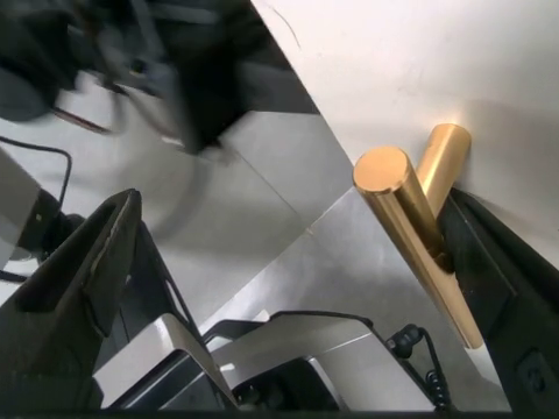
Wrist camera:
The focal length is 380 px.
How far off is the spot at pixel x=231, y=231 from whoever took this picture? 0.819 m
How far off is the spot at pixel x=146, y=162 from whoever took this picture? 0.634 m
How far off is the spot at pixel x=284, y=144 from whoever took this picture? 0.728 m
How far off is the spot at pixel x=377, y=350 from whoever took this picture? 0.529 m
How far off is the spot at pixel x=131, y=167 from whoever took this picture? 0.628 m
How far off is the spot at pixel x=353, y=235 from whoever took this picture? 0.866 m
